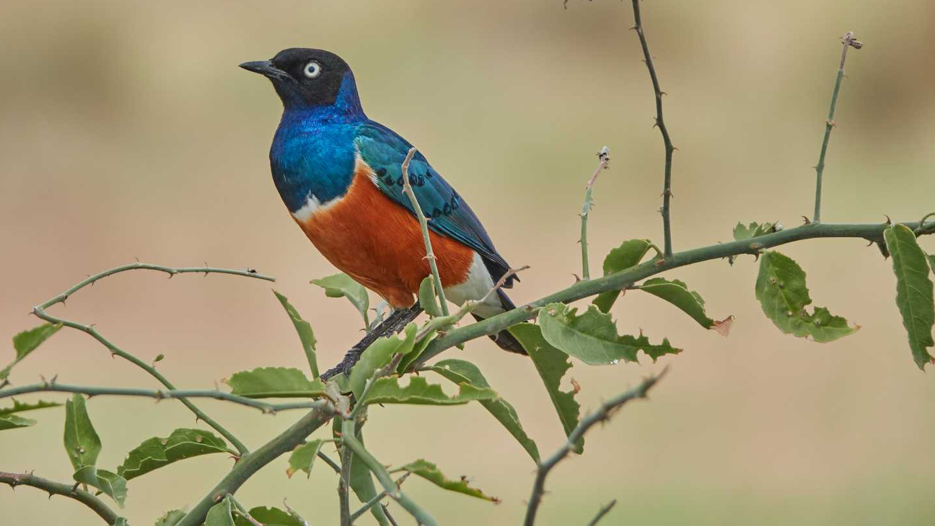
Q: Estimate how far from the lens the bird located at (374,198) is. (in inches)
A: 31.4
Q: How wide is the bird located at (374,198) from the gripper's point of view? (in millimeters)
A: 65
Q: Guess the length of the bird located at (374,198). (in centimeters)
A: 18.0
